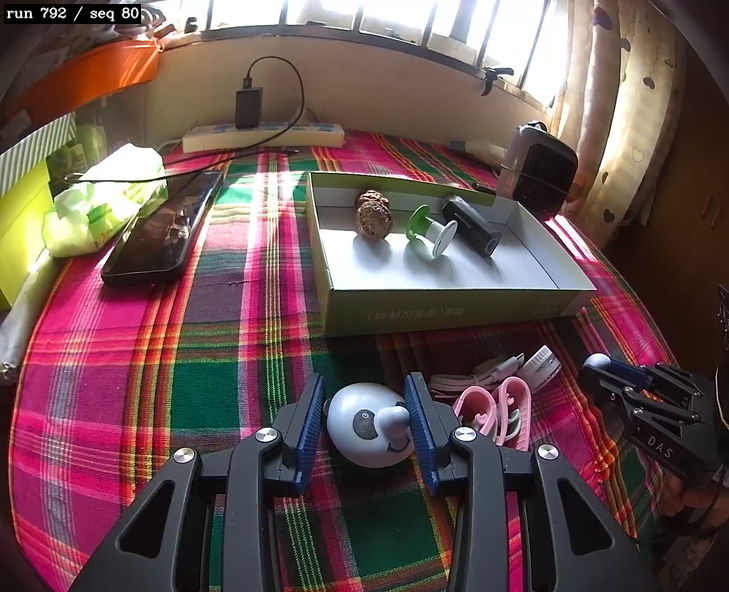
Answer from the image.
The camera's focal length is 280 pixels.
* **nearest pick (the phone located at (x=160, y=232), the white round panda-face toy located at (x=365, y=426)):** The white round panda-face toy.
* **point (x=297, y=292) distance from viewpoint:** 17.1 centimetres.
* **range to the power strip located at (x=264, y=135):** 33.8 centimetres.
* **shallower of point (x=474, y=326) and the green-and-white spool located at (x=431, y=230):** Point (x=474, y=326).
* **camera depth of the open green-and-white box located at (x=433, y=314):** 15.6 centimetres.
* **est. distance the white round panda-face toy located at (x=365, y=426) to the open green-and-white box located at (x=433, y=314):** 7.7 centimetres.
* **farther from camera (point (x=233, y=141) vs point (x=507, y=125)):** Point (x=507, y=125).
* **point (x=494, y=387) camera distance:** 14.4 centimetres.
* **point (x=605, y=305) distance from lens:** 25.2 centimetres.
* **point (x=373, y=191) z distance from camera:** 22.8 centimetres.
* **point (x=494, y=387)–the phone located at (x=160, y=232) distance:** 27.1 centimetres.
